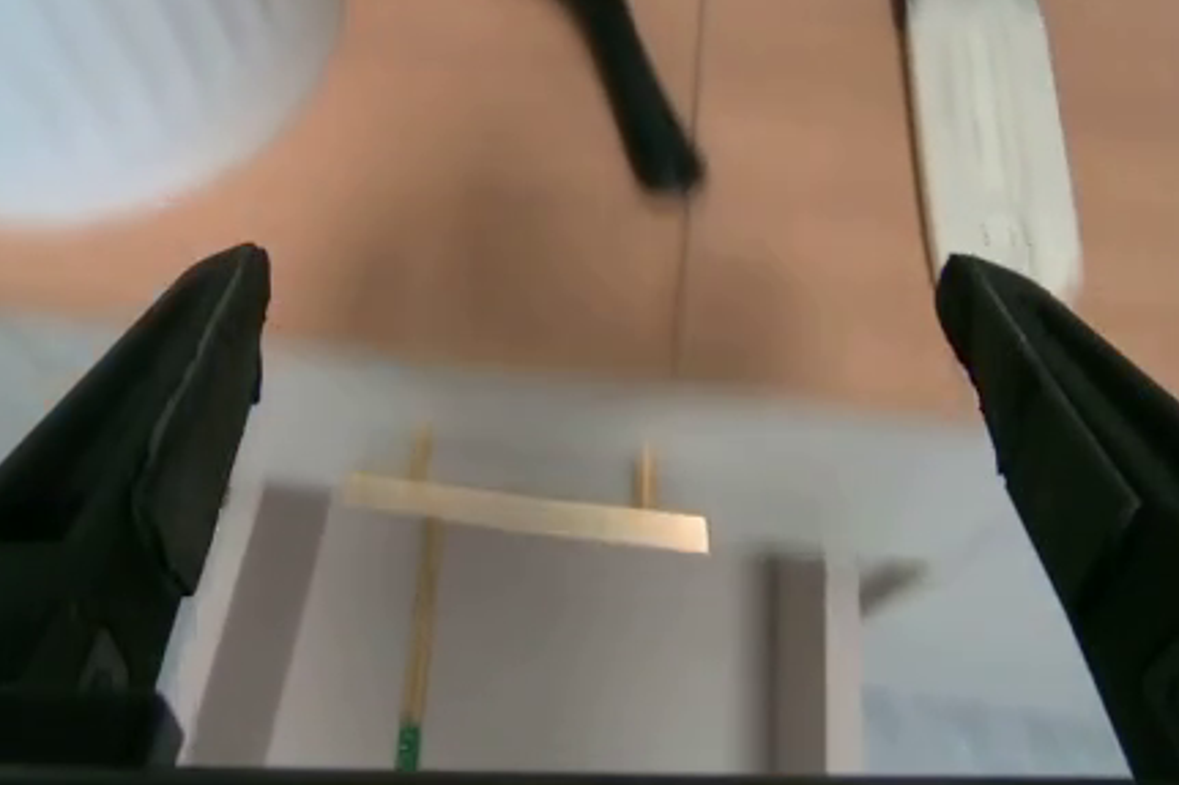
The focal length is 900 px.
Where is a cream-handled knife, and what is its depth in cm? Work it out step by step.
Position in the image: (994, 165)
Endpoints: (910, 64), (1046, 47)
Span in pixels = sqrt((1046 - 910)**2 + (64 - 47)**2) = 137 px
True span ~ 4.5 cm
Depth = focal length * true span / span in pixels = 900 * 4.5 / 137 = 29.6 cm
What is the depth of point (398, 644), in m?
0.582
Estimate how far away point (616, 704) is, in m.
0.559
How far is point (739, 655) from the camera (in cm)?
56.7
